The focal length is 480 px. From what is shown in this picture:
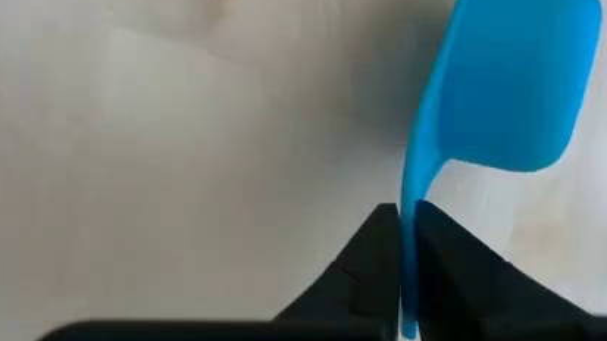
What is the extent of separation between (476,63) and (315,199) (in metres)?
0.07

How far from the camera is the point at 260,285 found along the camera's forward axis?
14.8 cm

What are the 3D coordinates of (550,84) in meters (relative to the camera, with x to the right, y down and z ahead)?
(0.069, -0.024, 0.125)

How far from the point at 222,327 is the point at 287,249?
0.381 ft

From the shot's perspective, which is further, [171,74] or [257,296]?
[257,296]

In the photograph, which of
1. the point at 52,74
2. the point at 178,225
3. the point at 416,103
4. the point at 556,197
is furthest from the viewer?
the point at 556,197

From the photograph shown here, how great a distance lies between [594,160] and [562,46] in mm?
179

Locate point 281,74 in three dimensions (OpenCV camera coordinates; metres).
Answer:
(-0.006, -0.029, 0.144)

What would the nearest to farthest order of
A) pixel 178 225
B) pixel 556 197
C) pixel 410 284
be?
pixel 410 284
pixel 178 225
pixel 556 197

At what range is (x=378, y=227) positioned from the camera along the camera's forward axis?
90 millimetres

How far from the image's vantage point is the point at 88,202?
0.391ft

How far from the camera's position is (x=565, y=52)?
124 mm

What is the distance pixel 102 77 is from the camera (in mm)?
117

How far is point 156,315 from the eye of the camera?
5.18 inches

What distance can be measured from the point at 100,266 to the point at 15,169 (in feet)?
0.10

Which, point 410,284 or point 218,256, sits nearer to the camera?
point 410,284

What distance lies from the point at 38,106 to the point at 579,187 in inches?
10.41

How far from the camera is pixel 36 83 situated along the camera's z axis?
0.361 feet

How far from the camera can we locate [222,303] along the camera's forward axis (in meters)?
0.14

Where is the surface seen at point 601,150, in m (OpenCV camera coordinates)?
(0.182, -0.012, 0.271)

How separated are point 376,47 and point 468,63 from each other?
0.143ft

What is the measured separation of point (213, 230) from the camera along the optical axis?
0.14 metres

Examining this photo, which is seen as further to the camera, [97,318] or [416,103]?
[416,103]
